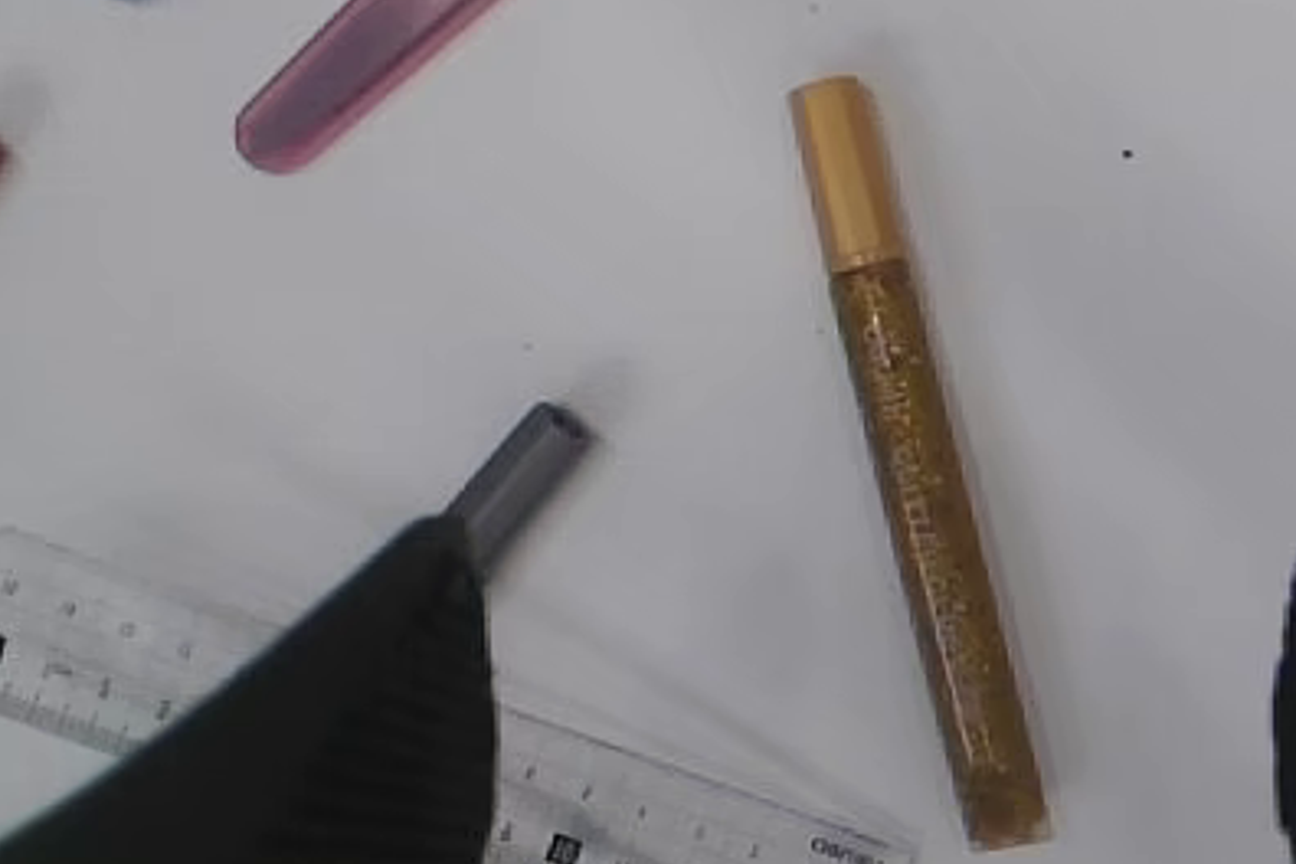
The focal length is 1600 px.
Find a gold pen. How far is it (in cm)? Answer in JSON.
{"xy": [924, 486], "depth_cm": 26.2}
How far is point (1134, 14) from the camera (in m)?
0.273
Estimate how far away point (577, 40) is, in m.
0.282
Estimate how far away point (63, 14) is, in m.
0.291
